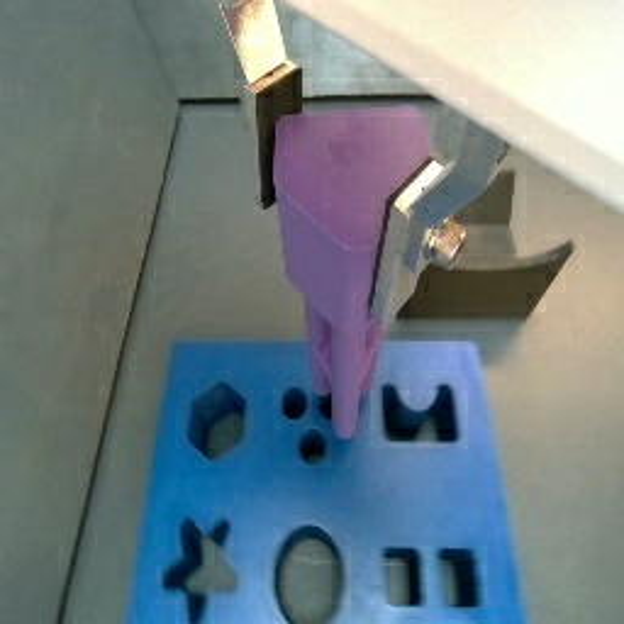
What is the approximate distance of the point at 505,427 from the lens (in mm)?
305

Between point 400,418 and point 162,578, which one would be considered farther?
point 400,418

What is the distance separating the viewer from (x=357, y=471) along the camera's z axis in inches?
9.83

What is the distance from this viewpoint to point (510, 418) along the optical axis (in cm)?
30.8

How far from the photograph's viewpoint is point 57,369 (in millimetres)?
286

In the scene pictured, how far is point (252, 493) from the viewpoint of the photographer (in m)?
0.246

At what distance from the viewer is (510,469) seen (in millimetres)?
293

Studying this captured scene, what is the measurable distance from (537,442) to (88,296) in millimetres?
378

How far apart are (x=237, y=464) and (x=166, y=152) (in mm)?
309

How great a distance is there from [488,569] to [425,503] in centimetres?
4.3

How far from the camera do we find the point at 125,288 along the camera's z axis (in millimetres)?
361

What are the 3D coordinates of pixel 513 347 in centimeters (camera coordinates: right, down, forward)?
(18.3, 2.1, 33.2)

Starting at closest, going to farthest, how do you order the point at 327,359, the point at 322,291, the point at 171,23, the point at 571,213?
the point at 322,291
the point at 327,359
the point at 571,213
the point at 171,23

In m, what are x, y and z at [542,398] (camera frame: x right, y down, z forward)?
(0.197, 0.052, 0.313)

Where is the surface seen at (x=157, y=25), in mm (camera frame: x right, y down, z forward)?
(-171, -251, 438)

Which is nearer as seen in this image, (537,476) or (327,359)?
(327,359)

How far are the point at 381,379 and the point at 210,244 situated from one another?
0.210 meters

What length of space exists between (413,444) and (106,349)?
260 mm

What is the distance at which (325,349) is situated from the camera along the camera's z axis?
0.218 metres

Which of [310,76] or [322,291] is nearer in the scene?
[322,291]

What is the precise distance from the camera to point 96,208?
0.339m

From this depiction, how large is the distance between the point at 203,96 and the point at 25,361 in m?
0.320

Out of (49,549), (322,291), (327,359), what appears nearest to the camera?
(322,291)
